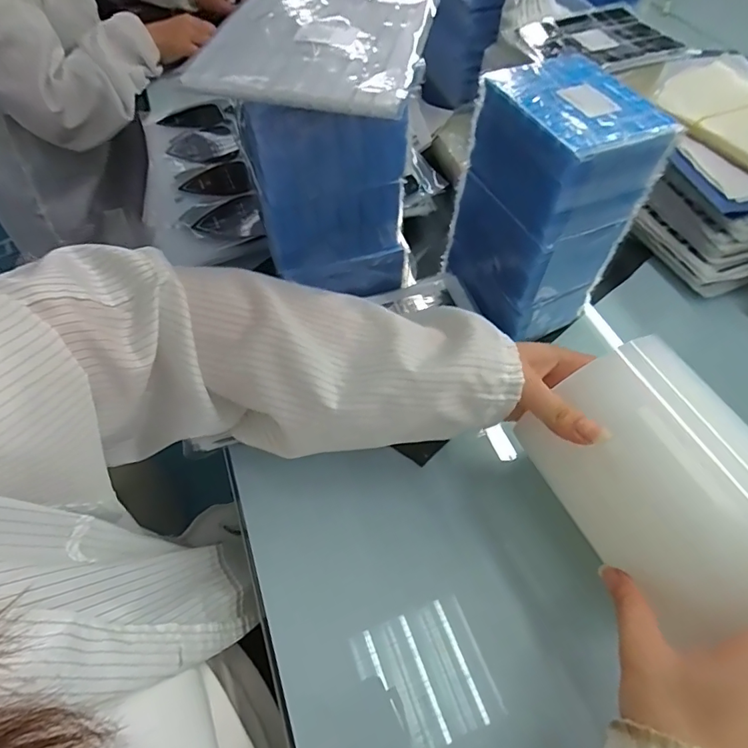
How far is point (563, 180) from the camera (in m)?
0.369
